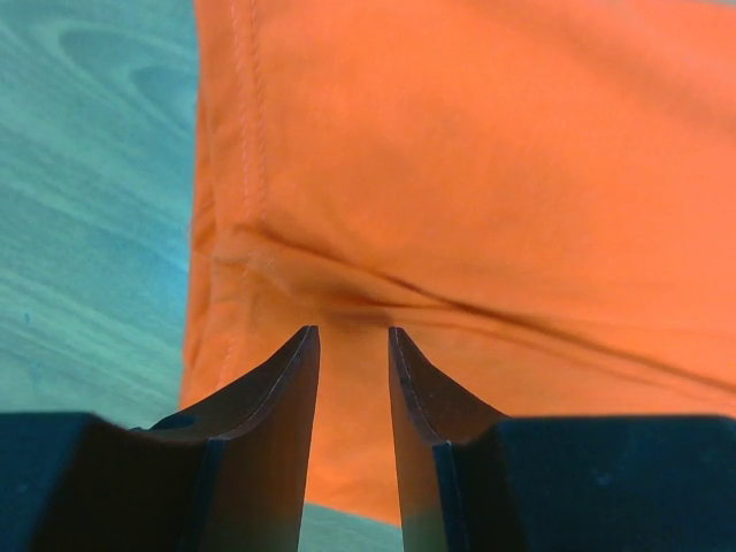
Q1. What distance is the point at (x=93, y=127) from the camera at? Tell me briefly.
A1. Relative to the camera, the point at (x=93, y=127) sits at a depth of 16.0 centimetres.

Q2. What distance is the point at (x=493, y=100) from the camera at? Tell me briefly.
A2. Relative to the camera, the point at (x=493, y=100) sits at a depth of 15.1 centimetres.

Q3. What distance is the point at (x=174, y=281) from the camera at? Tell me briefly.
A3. Relative to the camera, the point at (x=174, y=281) sits at a depth of 17.4 centimetres.

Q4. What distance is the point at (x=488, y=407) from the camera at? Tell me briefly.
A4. Relative to the camera, the point at (x=488, y=407) sits at a depth of 8.2 centimetres.

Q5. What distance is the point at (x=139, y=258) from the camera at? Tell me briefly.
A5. Relative to the camera, the point at (x=139, y=258) sits at a depth of 17.2 centimetres.

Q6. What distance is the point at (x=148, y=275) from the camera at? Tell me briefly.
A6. Relative to the camera, the point at (x=148, y=275) sits at a depth of 17.4 centimetres.

